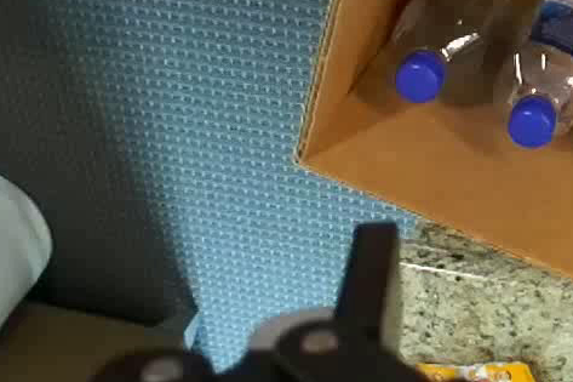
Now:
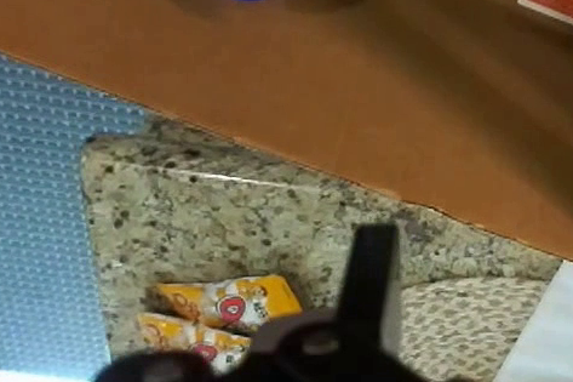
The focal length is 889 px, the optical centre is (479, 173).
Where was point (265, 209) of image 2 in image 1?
[515, 305]
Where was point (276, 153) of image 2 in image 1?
[554, 269]
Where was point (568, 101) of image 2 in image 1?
out of view
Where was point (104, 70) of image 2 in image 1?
[430, 203]
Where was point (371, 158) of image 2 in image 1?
out of view
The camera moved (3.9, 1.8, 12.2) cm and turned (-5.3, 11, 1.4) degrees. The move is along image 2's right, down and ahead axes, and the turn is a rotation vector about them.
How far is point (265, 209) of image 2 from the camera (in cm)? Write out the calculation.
In image 1: (515, 305)
Lens distortion: small
Corrected for the turn = (515, 305) rotated by (5.3, -11, -1.4) degrees = (346, 224)
Shift in x = 346 - 265 = 81 px
Pixels from centre = 346 - 479 = -133 px
Depth = (focal length · move right - pixels from centre · move ahead) / shift = (889 · 3.9 - (-133) · 12.2) / 81 = (3467.1 - (-1622.6)) / 81 = 5089.7 / 81 = 62.8 cm
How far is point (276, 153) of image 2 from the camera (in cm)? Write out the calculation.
In image 1: (554, 269)
Lens distortion: small
Corrected for the turn = (554, 269) rotated by (5.3, -11, -1.4) degrees = (384, 187)
Shift in x = 384 - 276 = 108 px
Pixels from centre = 384 - 479 = -95 px
Depth = (focal length · move right - pixels from centre · move ahead) / shift = (889 · 3.9 - (-95) · 12.2) / 108 = (3467.1 - (-1159)) / 108 = 4626.1 / 108 = 42.8 cm
